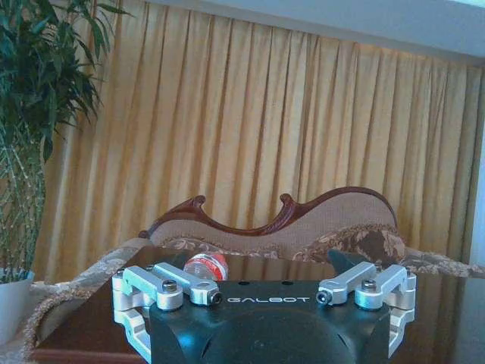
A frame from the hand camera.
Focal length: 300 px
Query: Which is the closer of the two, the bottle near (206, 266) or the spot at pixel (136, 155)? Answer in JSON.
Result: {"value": "bottle near (206, 266)"}
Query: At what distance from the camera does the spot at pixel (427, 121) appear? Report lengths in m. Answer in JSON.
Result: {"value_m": 2.66}
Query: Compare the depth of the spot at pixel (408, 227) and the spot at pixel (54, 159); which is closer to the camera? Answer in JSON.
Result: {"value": "spot at pixel (54, 159)"}
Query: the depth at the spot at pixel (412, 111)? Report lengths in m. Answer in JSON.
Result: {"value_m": 2.67}
